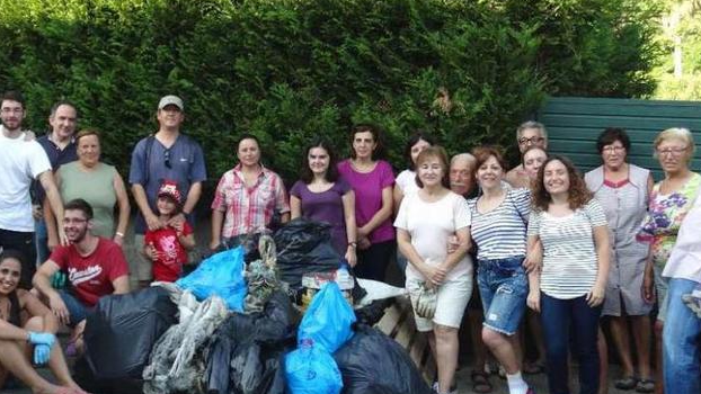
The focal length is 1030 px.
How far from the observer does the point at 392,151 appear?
7827mm

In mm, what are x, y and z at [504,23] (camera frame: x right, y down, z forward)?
(1111, -1260, 7541)

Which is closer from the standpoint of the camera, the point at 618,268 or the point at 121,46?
the point at 618,268

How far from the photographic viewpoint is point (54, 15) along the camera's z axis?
9.10m

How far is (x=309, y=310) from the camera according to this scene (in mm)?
6346

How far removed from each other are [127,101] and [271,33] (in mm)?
1432

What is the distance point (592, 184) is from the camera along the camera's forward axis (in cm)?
740

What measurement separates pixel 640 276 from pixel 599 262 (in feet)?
2.95

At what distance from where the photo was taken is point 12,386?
6601 millimetres

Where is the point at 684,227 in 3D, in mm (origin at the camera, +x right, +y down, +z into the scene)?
(1886, 175, 5946)

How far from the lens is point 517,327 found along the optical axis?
22.2 feet

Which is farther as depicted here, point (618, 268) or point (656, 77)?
point (656, 77)

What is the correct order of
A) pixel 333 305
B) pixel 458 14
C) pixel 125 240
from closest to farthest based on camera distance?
pixel 333 305 → pixel 458 14 → pixel 125 240

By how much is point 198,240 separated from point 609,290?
350 cm

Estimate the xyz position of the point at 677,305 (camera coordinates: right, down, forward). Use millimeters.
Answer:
(1812, 603, 5828)

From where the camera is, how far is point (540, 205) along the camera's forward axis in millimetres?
6577

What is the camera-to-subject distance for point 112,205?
779cm

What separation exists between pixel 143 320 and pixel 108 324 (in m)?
0.24

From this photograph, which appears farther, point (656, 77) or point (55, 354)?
point (656, 77)

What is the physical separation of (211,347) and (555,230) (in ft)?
7.30

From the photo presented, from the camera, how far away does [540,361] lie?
7832mm

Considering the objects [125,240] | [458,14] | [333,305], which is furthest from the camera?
[125,240]

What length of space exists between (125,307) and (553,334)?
2.70 m
